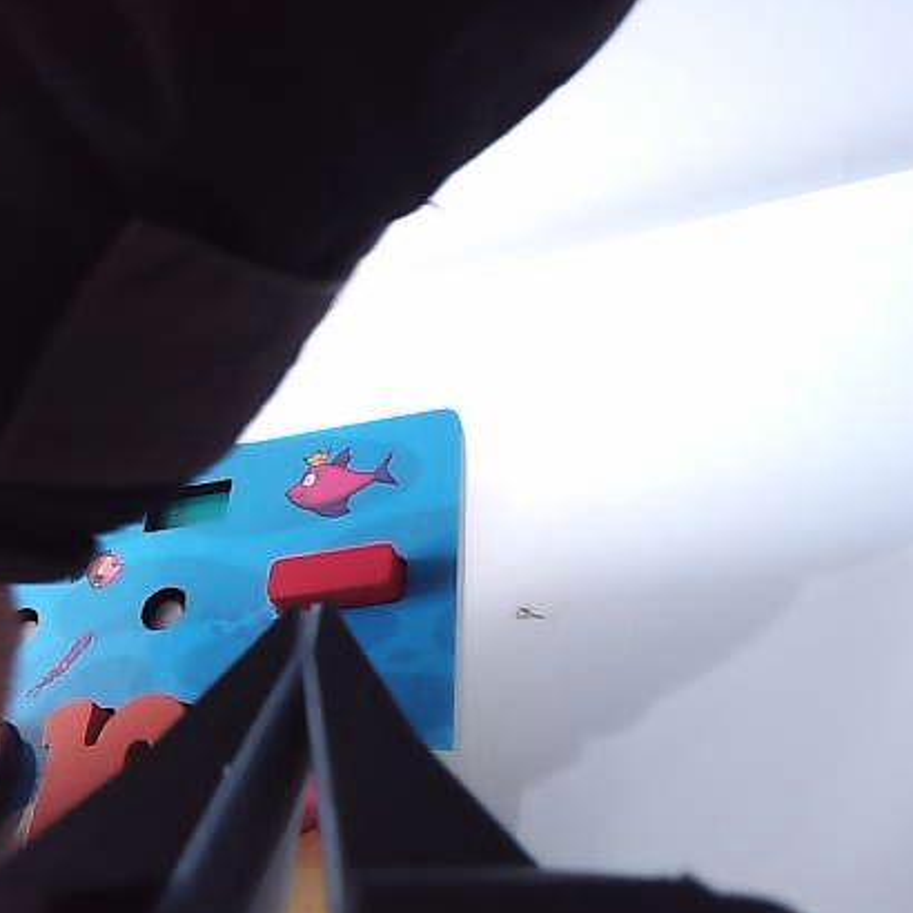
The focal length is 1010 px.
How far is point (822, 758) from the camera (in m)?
0.23
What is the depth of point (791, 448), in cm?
33.7
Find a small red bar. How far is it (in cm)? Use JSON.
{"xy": [364, 575], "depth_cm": 24.0}
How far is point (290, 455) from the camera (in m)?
0.28
